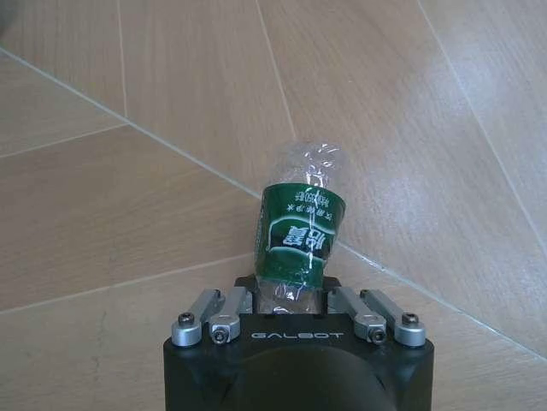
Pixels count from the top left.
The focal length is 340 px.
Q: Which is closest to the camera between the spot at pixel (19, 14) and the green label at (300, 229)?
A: The green label at (300, 229) is nearer the lens.
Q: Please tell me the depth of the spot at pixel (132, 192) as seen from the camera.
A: The depth is 27.7 cm.
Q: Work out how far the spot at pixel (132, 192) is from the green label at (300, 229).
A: Somewhere around 17.0 cm.
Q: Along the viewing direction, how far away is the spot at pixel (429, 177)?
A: I'd say 25.2 cm.
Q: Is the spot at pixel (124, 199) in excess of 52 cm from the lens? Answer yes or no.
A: No
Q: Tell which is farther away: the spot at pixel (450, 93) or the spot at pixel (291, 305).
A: It's the spot at pixel (450, 93).
